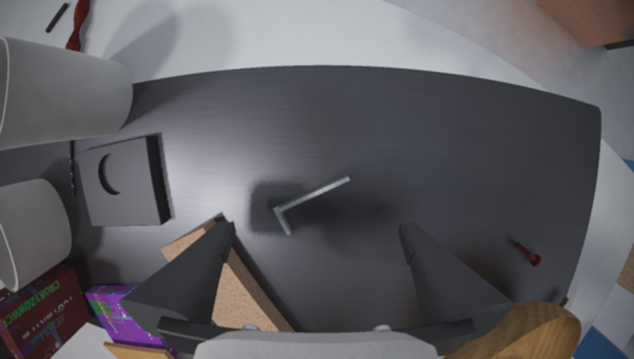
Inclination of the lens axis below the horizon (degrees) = 79
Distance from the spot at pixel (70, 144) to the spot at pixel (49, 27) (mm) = 111
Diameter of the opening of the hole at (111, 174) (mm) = 27
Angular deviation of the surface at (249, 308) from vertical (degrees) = 73
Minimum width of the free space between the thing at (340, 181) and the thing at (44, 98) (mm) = 109
